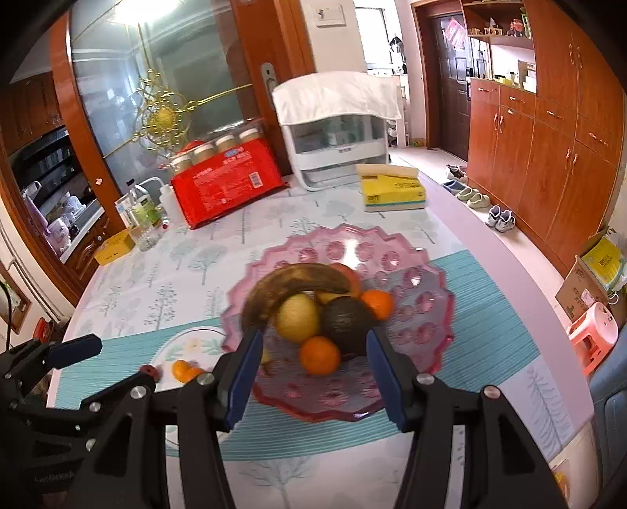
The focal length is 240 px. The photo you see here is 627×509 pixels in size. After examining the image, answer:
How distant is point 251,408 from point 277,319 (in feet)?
0.400

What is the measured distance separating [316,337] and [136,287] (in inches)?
19.69

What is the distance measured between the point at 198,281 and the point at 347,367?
33.9 cm

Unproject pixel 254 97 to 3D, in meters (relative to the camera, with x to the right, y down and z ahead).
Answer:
(-0.179, -0.518, 0.568)

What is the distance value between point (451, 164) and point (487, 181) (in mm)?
881

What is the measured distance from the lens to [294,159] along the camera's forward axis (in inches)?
21.16

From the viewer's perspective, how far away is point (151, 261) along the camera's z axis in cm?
54.2

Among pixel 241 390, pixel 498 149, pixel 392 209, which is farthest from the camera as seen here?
pixel 498 149

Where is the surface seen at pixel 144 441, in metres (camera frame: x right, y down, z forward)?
(-0.050, 0.051, 0.043)

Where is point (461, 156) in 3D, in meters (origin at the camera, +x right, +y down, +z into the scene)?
(1.837, -1.415, 2.339)

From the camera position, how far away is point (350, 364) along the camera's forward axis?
27.1cm

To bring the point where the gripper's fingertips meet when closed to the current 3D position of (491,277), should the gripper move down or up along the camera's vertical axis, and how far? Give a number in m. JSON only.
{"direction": "up", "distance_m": 0.023}

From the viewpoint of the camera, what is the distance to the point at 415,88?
2.277 m

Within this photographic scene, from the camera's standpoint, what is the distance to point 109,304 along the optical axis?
453 millimetres

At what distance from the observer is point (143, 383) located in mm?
101

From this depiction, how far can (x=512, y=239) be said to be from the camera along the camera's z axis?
1.291 meters

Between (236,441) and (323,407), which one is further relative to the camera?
(236,441)

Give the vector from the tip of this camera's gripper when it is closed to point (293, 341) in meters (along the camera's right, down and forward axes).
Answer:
(-0.025, 0.047, 0.140)

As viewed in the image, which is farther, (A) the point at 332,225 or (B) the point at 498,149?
(B) the point at 498,149

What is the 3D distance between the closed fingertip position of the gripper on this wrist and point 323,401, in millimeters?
119

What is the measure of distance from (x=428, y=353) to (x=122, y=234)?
911 mm

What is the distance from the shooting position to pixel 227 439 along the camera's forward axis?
0.227 meters

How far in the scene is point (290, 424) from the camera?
23.6 centimetres

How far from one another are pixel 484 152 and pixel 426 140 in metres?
1.456

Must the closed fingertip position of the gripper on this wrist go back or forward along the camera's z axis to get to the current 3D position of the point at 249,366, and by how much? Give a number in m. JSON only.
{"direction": "back", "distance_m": 0.036}

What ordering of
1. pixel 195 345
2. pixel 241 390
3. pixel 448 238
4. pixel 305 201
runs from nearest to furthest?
pixel 241 390, pixel 195 345, pixel 448 238, pixel 305 201

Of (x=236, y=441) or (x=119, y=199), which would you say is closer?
(x=236, y=441)
